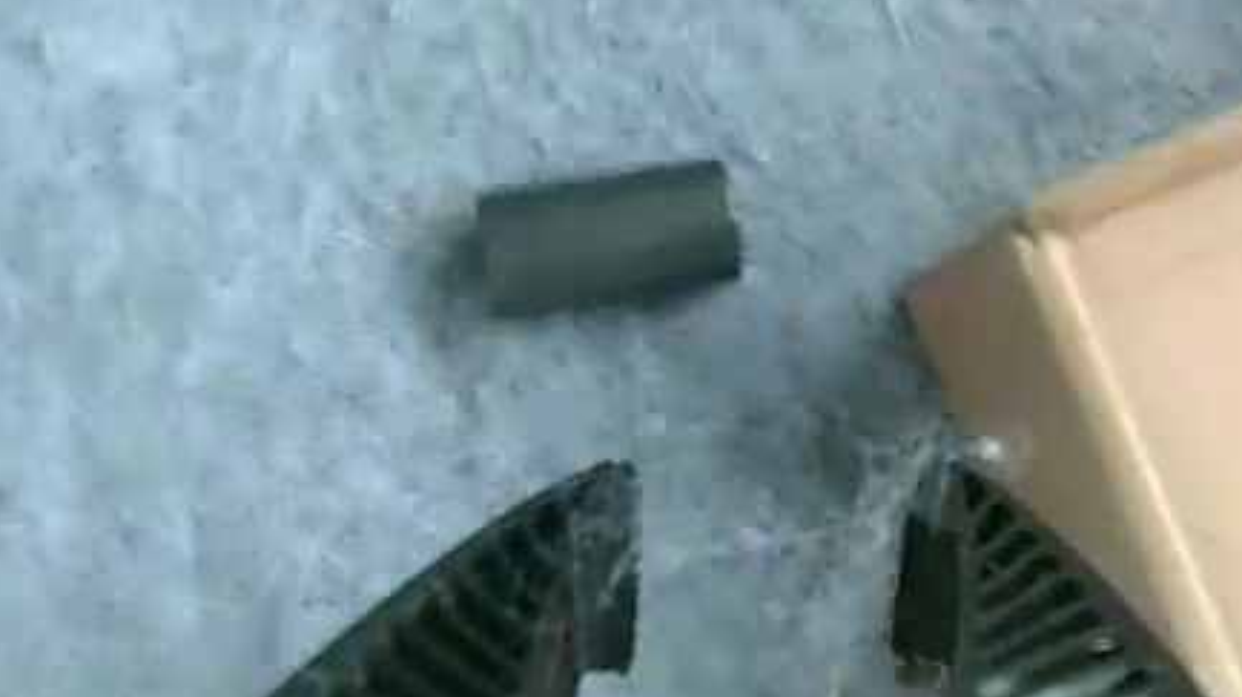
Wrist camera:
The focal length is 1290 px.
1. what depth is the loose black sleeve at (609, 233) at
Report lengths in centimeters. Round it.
17
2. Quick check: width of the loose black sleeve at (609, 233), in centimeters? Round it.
2
